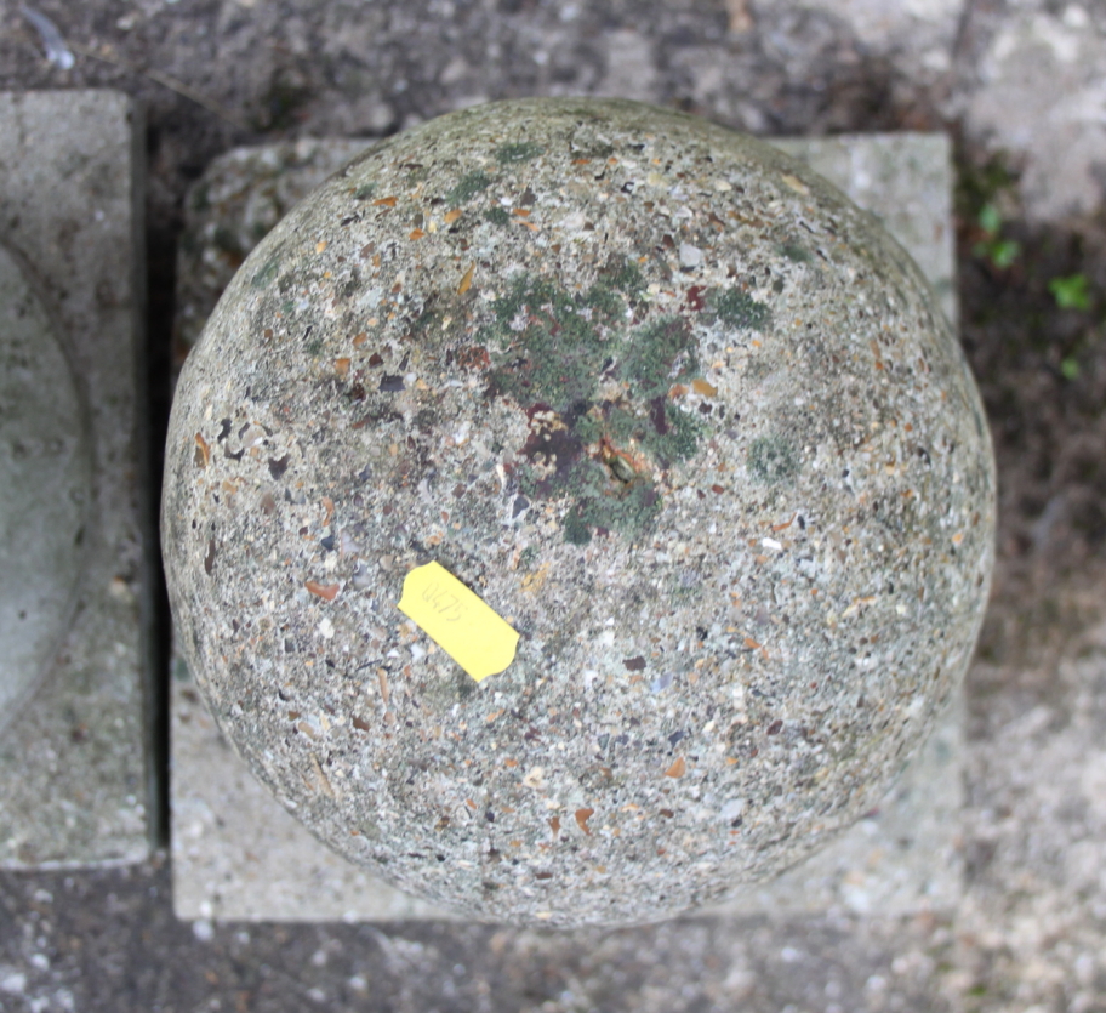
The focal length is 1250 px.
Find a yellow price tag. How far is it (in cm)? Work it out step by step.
Pixel: (459, 621)
Edge pixels: (408, 574), (506, 666)
Size in pixels = sqrt((506 - 408)**2 + (666 - 574)**2) = 134 px
Physical size ~ 2.5 cm
Depth = focal length * physical size / size in pixels = 1250 * 2.5 / 134 = 23.3 cm
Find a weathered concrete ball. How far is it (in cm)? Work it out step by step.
Pixel: (582, 506)
Edge pixels: (176, 421), (982, 603)
Size in pixels = sqrt((982 - 176)**2 + (603 - 421)**2) = 826 px
Physical size ~ 16.1 cm
Depth = focal length * physical size / size in pixels = 1250 * 16.1 / 826 = 24.4 cm
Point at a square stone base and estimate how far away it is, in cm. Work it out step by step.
Pixel: (329, 887)
Edge pixels: (177, 820), (953, 317)
Size in pixels = sqrt((953 - 177)**2 + (820 - 317)**2) = 925 px
Physical size ~ 27.1 cm
Depth = focal length * physical size / size in pixels = 1250 * 27.1 / 925 = 36.6 cm
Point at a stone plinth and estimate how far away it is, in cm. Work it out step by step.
Pixel: (811, 885)
Edge pixels: (181, 903), (945, 745)
Size in pixels = sqrt((945 - 181)**2 + (903 - 745)**2) = 780 px
Physical size ~ 23.1 cm
Depth = focal length * physical size / size in pixels = 1250 * 23.1 / 780 = 37.0 cm
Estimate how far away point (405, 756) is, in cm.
24.3
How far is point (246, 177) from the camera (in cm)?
35.9
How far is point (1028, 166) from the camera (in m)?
0.42
